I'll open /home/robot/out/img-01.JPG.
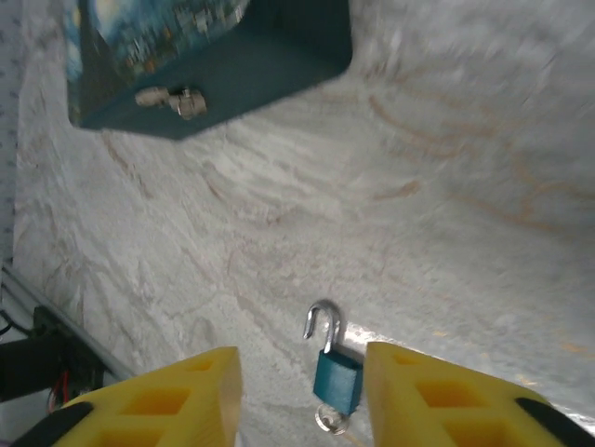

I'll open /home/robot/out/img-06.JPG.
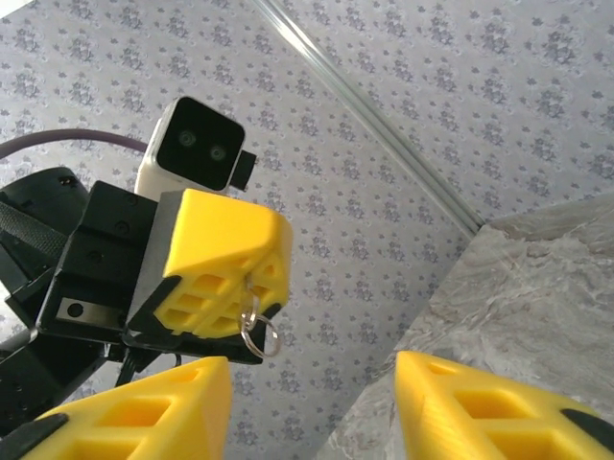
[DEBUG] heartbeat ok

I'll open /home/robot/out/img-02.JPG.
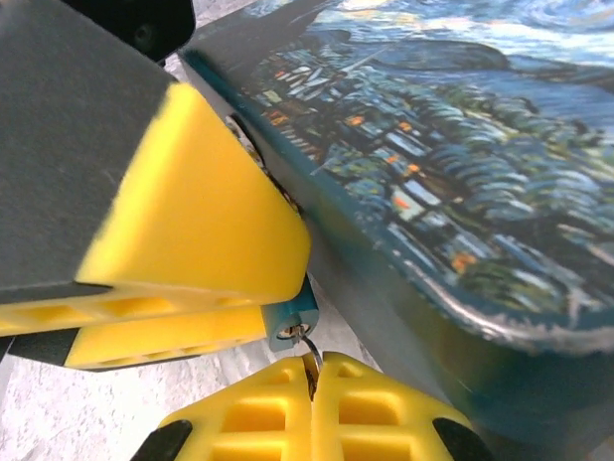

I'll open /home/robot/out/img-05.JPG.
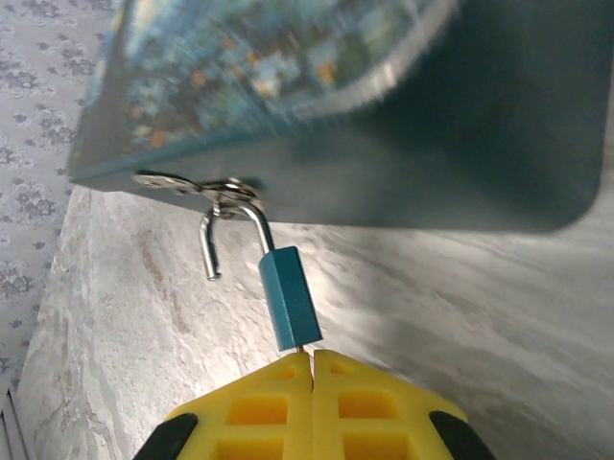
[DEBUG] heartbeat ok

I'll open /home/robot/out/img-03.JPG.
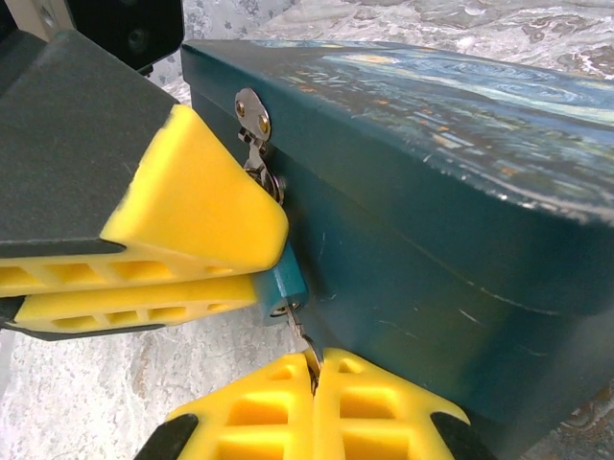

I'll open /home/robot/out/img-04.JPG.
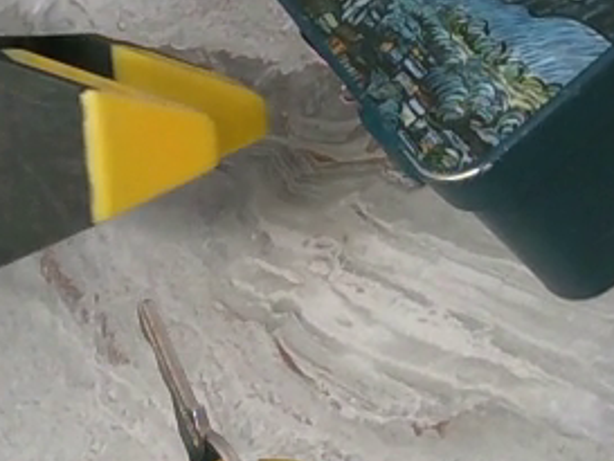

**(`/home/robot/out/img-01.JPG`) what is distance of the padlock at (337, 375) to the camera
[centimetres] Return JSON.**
{"value_cm": 18.2}

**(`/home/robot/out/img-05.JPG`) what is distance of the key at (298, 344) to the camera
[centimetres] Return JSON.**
{"value_cm": 8.8}

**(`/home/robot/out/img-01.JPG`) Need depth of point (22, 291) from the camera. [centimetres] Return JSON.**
{"value_cm": 55.8}

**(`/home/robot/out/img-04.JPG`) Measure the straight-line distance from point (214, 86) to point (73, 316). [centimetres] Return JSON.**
{"value_cm": 14.2}

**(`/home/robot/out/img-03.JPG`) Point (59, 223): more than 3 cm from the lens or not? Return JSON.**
{"value": true}

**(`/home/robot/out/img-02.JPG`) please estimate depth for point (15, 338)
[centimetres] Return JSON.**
{"value_cm": 10.6}

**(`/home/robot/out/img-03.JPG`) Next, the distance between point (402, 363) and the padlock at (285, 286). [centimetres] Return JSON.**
{"value_cm": 3.2}

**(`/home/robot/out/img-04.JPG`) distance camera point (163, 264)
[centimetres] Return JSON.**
{"value_cm": 36.9}

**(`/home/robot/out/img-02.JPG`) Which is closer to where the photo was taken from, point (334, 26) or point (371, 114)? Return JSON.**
{"value": "point (371, 114)"}

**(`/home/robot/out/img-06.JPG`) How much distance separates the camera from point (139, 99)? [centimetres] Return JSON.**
{"value_cm": 71.0}

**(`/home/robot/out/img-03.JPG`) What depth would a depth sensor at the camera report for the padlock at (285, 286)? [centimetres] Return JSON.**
{"value_cm": 9.1}

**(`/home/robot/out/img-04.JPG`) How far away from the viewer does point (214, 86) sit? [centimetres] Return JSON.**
{"value_cm": 30.8}

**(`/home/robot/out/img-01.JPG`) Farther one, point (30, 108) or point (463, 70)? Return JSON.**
{"value": "point (30, 108)"}

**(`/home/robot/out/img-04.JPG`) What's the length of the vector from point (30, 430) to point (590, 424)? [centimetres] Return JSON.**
{"value_cm": 23.8}

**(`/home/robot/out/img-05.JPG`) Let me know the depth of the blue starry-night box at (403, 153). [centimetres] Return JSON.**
{"value_cm": 5.7}

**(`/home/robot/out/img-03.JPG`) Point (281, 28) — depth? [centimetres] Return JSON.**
{"value_cm": 54.8}

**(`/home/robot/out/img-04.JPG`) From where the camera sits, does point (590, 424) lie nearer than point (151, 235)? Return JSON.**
{"value": true}

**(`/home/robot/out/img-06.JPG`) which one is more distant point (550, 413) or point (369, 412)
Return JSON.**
{"value": "point (369, 412)"}

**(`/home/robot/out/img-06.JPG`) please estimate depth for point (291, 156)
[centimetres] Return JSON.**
{"value_cm": 78.4}

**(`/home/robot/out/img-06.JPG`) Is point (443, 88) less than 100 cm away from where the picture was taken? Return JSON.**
{"value": true}

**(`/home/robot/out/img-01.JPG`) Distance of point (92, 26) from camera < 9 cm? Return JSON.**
{"value": false}

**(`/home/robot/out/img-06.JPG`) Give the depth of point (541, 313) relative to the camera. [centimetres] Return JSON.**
{"value_cm": 49.0}

